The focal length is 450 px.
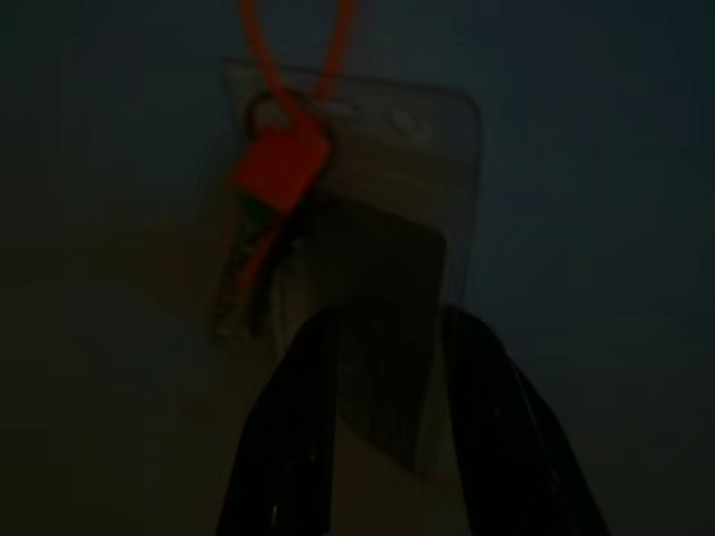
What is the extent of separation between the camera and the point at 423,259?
0.309 feet

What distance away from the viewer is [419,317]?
0.318 feet

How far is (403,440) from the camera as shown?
0.111 meters

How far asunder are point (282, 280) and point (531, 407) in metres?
0.063

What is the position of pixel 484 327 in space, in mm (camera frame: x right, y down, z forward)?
(25, 11, 89)

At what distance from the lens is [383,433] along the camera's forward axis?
11.1 centimetres

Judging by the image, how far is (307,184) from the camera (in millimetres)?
104

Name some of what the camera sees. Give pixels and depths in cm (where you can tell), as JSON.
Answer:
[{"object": "keys", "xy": [264, 251], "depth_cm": 10.9}, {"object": "clear plastic sleeve", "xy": [369, 268]}]

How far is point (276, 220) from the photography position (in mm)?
105

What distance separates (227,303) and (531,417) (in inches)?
3.01

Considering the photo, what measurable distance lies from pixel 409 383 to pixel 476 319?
0.024m

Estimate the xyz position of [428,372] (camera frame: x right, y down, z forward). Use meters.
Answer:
(0.017, 0.023, 0.104)

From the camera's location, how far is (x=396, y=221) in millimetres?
95

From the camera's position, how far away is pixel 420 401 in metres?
0.112
